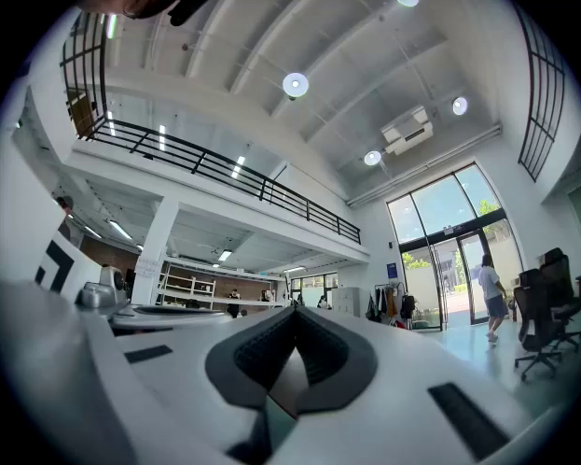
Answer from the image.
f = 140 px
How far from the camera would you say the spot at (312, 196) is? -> around 164.2 in
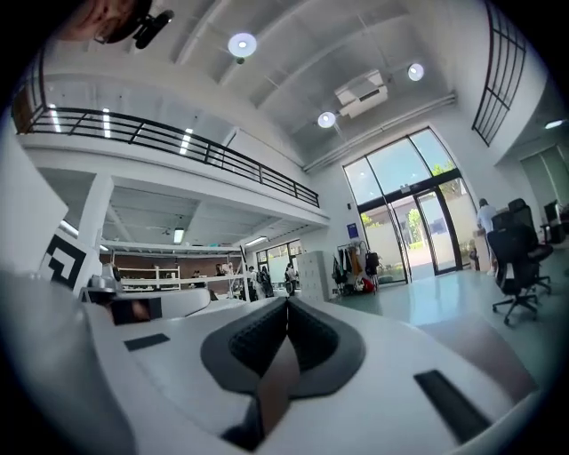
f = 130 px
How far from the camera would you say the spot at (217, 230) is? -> around 154.5 in
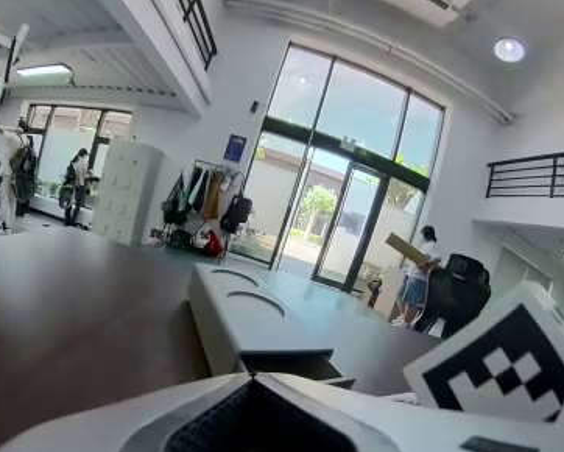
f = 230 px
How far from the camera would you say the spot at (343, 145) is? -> around 174.8 in
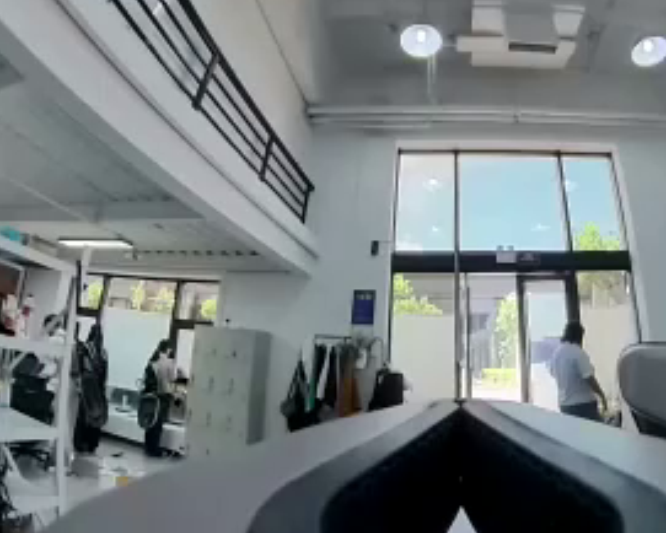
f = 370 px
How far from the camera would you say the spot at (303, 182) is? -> around 209.1 in
